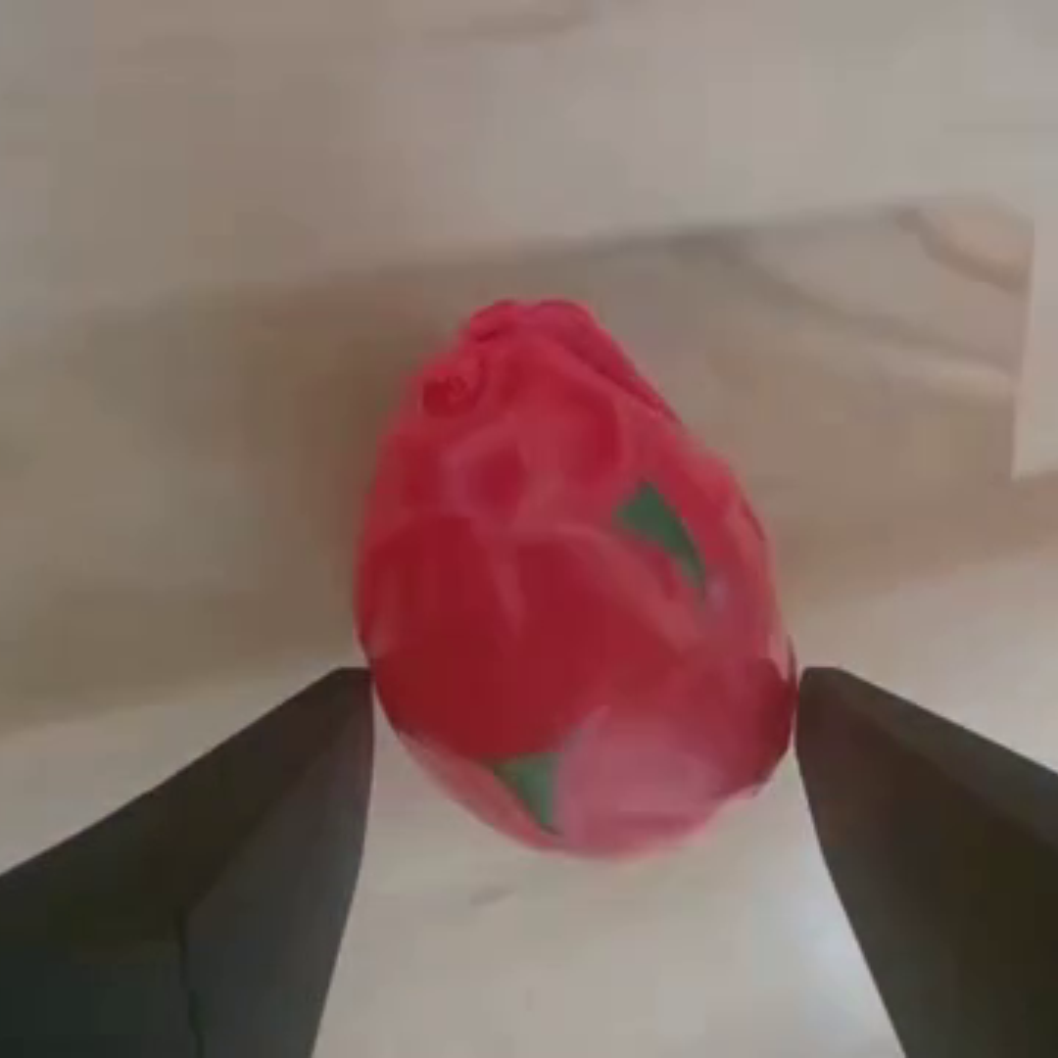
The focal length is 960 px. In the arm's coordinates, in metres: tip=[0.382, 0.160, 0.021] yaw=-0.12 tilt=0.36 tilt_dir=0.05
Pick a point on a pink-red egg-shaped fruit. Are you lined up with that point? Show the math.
Pink-red egg-shaped fruit: pixel (571, 574)
Going straight down, the gripper lands at: (605, 699)
Gap right in the image ≈ -0.007 m
Gap up in the image ≈ 0.018 m
Image right, in the arm's axes = (cos(yaw), sin(yaw)) = (cos(-0.12), sin(-0.12)) = (0.993, -0.120)
Image up, in the arm's axes = (-sin(yaw), cos(yaw)) = (0.120, 0.993)
Move = gap right × image right + gap up × image up = -0.007 × (0.993, -0.120) + 0.018 × (0.120, 0.993) = (-0.005, 0.019) m
Goal = tip + move = (0.382, 0.160) + (-0.005, 0.019) = (0.377, 0.179) m
Distance to move = √((-0.005)² + 0.019²) = 0.01965 m
Lined up (within 0.02 m)? 0.01965 < 0.02, so yes
